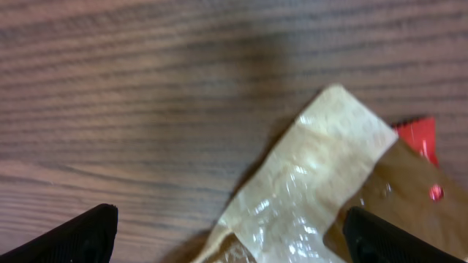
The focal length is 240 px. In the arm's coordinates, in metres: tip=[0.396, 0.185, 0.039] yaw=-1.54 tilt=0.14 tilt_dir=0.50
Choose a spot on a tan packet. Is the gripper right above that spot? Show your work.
Tan packet: at (340, 164)
Going straight down, the gripper lands at: (237, 167)
Error right in the image ≈ 0.051 m
Error up in the image ≈ 0.010 m
Image right, in the arm's axes = (cos(yaw), sin(yaw)) = (cos(-1.54), sin(-1.54)) = (0.031, -1.000)
Image up, in the arm's axes = (-sin(yaw), cos(yaw)) = (1.000, 0.031)
Move = error right × image right + error up × image up = 0.051 × (0.031, -1.000) + 0.010 × (1.000, 0.031) = (0.012, -0.051) m
Target = tip + move = (0.396, 0.185) + (0.012, -0.051) = (0.408, 0.134) m
Length of the move = √(0.012² + (-0.051)²) = 0.052 m
Lined up (within 0.02 m)? 0.052 ≥ 0.02, so no
